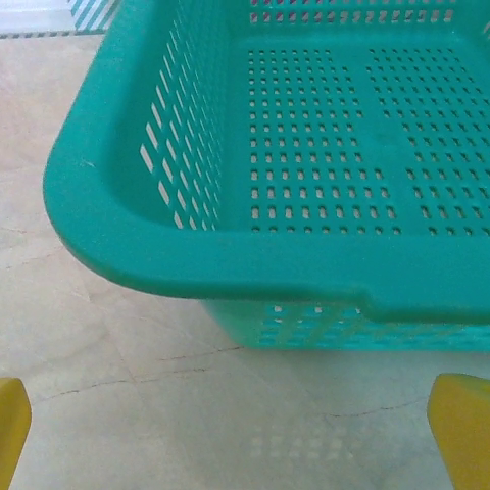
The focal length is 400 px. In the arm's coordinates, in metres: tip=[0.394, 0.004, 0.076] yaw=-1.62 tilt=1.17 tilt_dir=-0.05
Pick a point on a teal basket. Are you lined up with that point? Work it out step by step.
Teal basket: at (206, 255)
Going straight down, the gripper lands at: (228, 397)
Error right in the image: about -0.004 m
Error up in the image: about 0.011 m
Image right, in the arm's axes = (cos(yaw), sin(yaw)) = (cos(-1.62), sin(-1.62)) = (-0.049, -0.999)
Image up, in the arm's axes = (-sin(yaw), cos(yaw)) = (0.999, -0.049)
Move = error right * image right + error up * image up = -0.004 * (-0.049, -0.999) + 0.011 * (0.999, -0.049) = (0.011, 0.003) m
New position = tip + move = (0.394, 0.004) + (0.011, 0.003) = (0.405, 0.007) m
Length of the move = sqrt(0.011^2 + 0.003^2) = 0.011 m
Lined up (within 0.02 m)? 0.011 < 0.02, so yes
